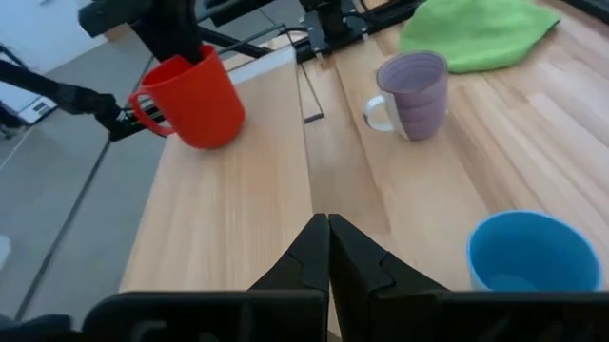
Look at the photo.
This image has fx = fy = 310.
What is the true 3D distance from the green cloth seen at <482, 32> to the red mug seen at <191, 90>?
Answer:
Approx. 50.3cm
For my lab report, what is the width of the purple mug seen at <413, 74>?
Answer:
Approx. 9.3cm
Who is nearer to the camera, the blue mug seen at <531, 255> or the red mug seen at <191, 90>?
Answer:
The blue mug
